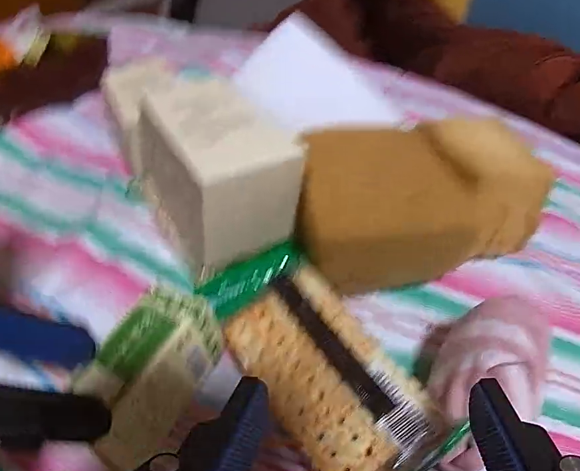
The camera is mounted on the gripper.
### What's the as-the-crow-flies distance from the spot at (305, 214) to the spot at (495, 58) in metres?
0.404 meters

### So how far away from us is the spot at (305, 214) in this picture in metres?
0.177 meters

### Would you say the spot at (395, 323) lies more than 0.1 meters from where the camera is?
Yes

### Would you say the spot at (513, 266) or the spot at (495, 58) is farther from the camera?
The spot at (495, 58)

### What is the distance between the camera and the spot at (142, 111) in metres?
0.208 meters

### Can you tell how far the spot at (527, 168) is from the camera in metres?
0.196 meters

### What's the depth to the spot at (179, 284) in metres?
0.202 meters

